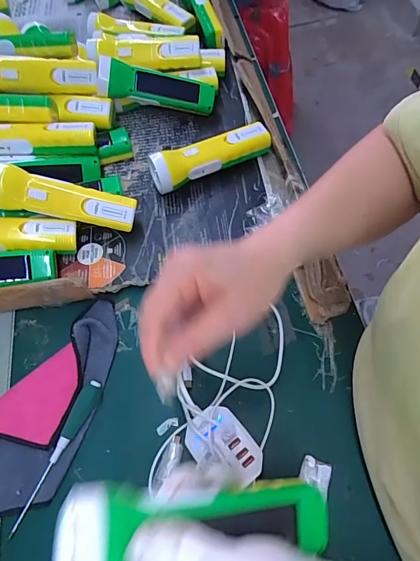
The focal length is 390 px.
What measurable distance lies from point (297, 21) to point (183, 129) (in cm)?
171.5

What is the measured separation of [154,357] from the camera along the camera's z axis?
10.21 inches

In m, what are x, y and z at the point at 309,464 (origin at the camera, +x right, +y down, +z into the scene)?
(0.092, 0.171, 0.363)

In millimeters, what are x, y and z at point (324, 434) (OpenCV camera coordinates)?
(113, 151, 383)

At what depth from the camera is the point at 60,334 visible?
0.452 metres

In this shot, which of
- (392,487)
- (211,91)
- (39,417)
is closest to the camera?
(392,487)

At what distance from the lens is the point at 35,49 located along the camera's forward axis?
533mm

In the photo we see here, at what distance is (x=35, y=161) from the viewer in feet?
1.626

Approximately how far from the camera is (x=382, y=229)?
353mm

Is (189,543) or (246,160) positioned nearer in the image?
(189,543)

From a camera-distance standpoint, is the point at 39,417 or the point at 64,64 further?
the point at 64,64

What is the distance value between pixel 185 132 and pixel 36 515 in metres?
0.507

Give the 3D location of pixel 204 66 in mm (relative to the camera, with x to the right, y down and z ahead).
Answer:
(-9, -329, 592)

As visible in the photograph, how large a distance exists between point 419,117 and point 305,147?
4.995 feet

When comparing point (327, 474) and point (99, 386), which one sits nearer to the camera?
point (327, 474)

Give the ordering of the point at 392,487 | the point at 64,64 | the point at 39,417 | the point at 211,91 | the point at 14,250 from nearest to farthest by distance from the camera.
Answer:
the point at 392,487 < the point at 39,417 < the point at 14,250 < the point at 64,64 < the point at 211,91

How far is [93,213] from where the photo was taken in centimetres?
46.5

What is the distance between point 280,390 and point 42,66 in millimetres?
501

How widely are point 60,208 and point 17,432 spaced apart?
24.9 cm

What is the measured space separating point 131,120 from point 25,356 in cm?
38.4

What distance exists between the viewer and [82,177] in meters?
0.510

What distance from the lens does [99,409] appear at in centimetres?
40.5

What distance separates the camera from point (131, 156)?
1.819ft
